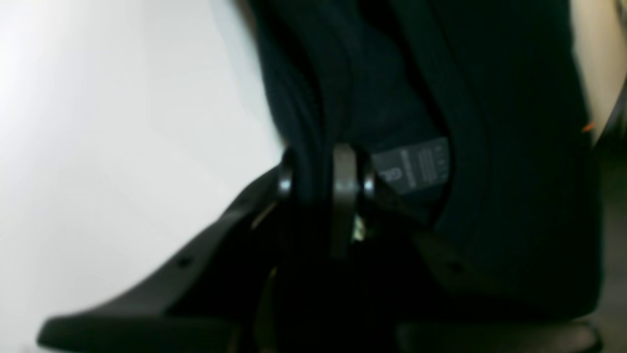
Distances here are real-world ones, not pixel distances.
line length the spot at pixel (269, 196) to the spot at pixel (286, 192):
0.2 inches
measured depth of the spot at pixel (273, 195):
3.6 inches
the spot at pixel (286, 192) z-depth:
3.6 inches
